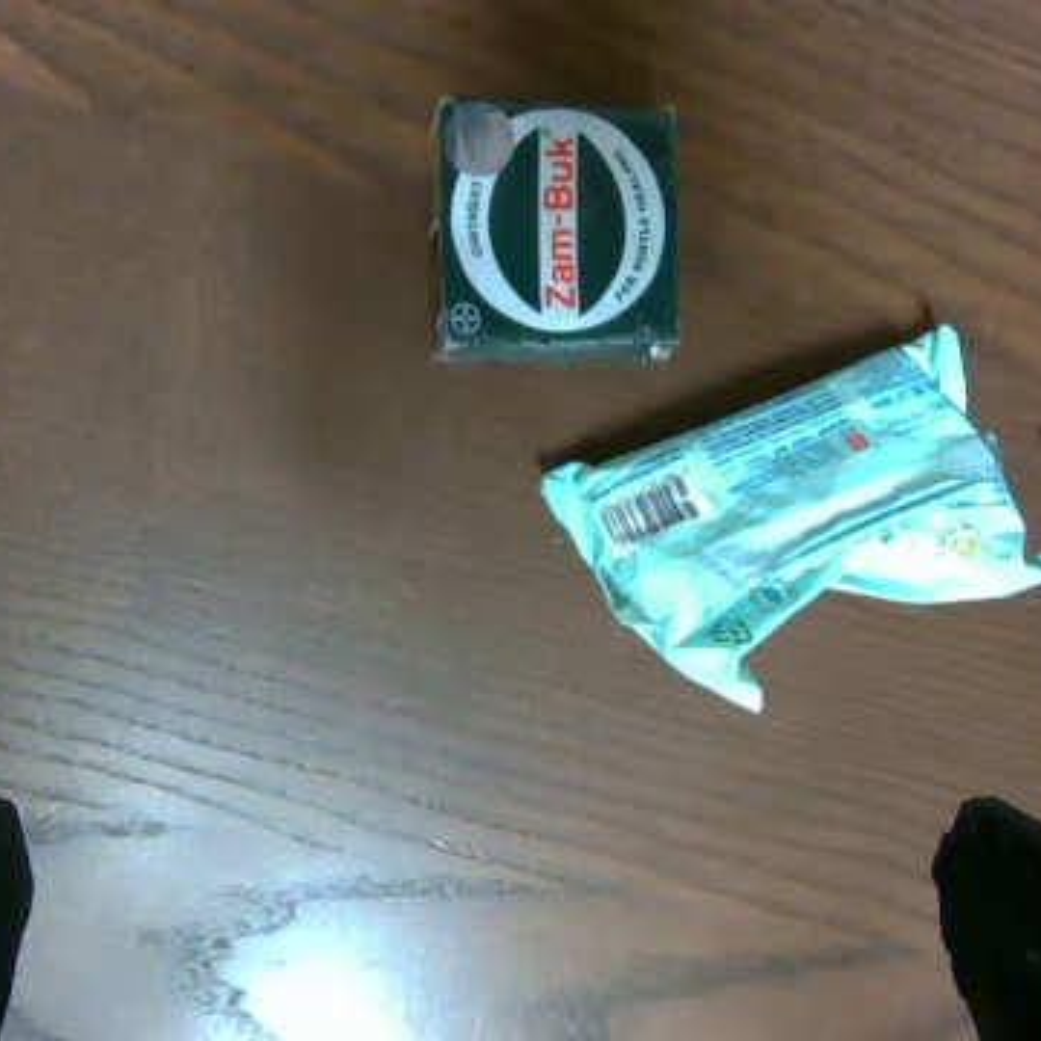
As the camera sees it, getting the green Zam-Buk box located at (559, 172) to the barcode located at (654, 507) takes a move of 0.03 m right, 0.08 m down and 0.01 m forward.
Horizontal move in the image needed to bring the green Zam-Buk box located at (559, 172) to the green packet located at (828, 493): right.
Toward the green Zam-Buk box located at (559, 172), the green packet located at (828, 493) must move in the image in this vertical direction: up.
